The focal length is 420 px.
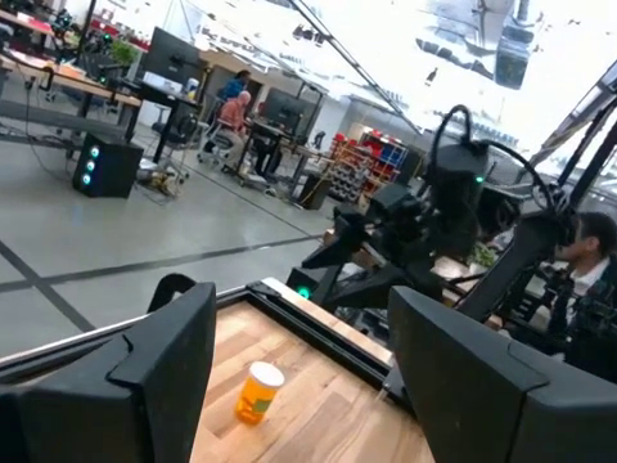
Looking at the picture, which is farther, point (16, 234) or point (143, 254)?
point (143, 254)

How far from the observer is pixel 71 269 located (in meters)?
2.273

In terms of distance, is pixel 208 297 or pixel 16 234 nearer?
pixel 208 297

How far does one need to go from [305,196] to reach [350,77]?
1540mm

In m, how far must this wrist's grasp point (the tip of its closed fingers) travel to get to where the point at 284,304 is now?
0.779

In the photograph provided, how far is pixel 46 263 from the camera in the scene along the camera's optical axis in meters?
2.220

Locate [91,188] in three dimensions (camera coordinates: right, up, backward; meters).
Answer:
(-1.835, 0.365, -3.365)

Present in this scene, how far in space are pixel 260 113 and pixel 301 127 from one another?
537mm

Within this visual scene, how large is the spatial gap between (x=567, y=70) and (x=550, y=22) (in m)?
0.481

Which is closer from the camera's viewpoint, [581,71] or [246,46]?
[581,71]

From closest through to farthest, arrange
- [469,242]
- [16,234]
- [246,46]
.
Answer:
[469,242] < [16,234] < [246,46]

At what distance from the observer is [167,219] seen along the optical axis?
12.226ft

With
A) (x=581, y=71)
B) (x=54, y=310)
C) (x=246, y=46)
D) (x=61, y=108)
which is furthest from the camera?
(x=246, y=46)

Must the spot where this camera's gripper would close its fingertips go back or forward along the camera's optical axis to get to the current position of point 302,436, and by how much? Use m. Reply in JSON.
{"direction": "forward", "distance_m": 0.431}

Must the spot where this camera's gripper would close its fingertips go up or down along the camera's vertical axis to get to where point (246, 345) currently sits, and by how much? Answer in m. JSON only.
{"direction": "down", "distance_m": 0.170}

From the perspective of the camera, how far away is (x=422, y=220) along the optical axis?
0.469m

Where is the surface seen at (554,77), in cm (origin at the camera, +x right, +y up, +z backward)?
(244.8, 153.6, -439.0)

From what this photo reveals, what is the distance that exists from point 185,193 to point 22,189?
192.5 centimetres

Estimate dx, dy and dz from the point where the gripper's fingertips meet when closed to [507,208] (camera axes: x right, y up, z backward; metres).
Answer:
(0.236, 0.047, -0.411)

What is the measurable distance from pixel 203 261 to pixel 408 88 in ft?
11.118

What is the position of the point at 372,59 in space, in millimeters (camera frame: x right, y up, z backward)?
(758, 2080, -5146)

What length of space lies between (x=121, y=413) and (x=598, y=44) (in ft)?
16.618

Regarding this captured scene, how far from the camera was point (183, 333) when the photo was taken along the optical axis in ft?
0.244

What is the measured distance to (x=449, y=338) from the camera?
80mm

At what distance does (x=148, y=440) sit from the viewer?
6.0 cm

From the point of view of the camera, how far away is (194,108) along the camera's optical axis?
435.8 cm

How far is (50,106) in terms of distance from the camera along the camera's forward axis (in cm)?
358.9
